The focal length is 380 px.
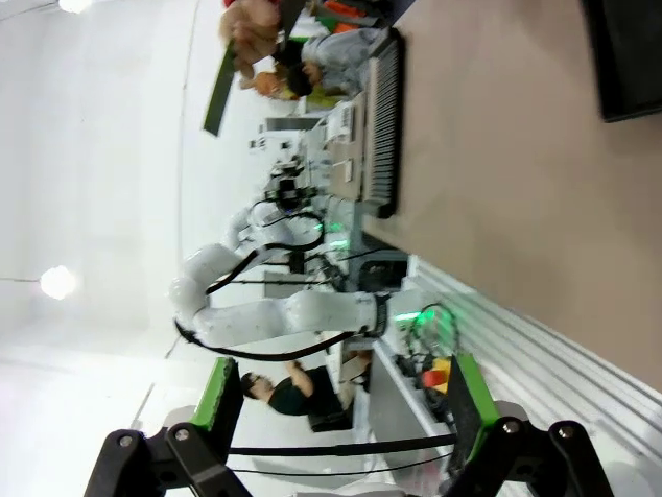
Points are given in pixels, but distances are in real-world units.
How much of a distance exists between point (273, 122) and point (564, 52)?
7.205 ft

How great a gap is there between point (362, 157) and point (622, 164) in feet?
5.515

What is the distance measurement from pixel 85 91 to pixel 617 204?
236.27 inches

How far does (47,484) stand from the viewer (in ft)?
6.494

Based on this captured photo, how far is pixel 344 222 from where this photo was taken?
2304 millimetres

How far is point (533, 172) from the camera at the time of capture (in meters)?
0.398

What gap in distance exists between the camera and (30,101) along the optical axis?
13.530 feet

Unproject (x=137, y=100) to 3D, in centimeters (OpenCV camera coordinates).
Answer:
(-269.4, -207.2, 448.0)

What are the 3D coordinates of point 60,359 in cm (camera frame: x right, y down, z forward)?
(-360.9, 145.1, 391.7)

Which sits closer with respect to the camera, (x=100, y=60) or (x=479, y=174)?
(x=479, y=174)

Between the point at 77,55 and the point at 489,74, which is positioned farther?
the point at 77,55

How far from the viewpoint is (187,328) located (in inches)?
39.55

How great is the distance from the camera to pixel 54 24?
3905mm

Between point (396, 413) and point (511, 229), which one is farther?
point (396, 413)

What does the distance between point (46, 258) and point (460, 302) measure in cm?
616.4

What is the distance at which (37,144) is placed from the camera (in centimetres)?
431.1

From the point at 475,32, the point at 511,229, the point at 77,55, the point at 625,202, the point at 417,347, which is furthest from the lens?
the point at 77,55

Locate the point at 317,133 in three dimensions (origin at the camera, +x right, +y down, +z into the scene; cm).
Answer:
(-11.3, -99.8, 314.7)

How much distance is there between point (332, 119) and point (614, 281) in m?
2.470

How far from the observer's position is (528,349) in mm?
580

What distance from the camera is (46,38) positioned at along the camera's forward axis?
12.899 ft

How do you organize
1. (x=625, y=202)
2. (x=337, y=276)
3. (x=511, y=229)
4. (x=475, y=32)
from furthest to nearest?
(x=337, y=276)
(x=475, y=32)
(x=511, y=229)
(x=625, y=202)

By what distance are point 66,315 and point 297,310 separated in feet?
19.256
